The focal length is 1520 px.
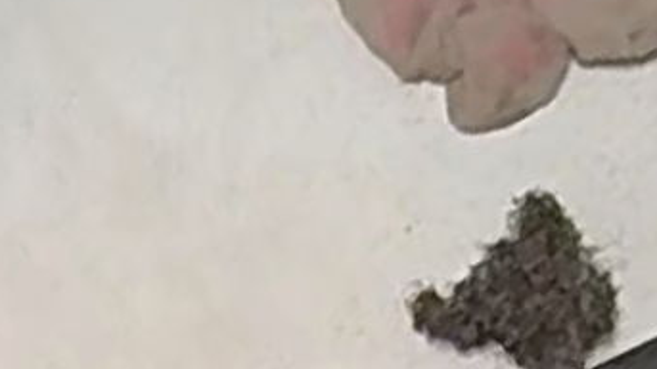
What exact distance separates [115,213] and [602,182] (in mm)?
207

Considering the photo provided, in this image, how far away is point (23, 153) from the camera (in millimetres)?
626

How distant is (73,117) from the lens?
640 mm

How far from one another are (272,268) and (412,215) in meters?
0.063

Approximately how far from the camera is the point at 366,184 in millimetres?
638

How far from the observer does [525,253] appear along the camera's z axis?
0.609 m

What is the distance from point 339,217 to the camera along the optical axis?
631 mm

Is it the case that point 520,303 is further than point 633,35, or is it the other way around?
point 633,35

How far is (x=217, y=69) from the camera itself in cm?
66.4

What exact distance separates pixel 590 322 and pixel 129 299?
0.605 ft

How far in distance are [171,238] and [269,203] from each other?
4.4cm

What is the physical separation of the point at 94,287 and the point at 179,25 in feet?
0.440

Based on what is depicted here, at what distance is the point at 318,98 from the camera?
26.04 inches

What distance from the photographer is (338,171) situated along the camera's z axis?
25.29 inches

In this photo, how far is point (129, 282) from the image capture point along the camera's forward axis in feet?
2.007

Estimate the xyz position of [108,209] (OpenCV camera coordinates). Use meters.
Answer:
(-0.089, 0.010, 0.611)

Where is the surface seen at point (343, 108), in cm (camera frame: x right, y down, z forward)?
(0.7, -3.3, 66.0)

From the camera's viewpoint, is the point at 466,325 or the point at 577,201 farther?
the point at 577,201

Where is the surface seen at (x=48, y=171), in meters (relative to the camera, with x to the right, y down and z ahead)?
(-0.114, -0.005, 0.623)

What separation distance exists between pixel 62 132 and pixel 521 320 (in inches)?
8.14

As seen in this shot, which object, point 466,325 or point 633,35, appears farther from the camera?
point 633,35
